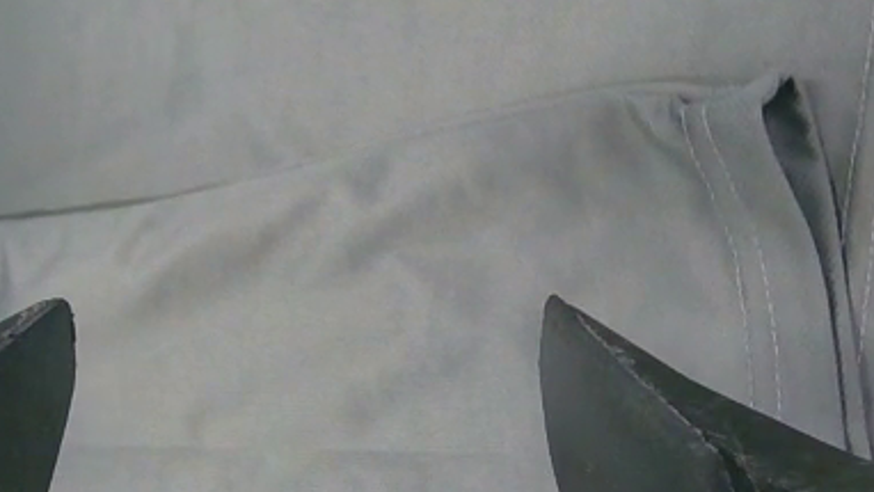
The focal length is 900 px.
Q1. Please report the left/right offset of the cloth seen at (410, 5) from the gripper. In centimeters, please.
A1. 2.6cm right

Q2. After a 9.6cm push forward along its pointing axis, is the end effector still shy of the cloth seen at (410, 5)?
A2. yes

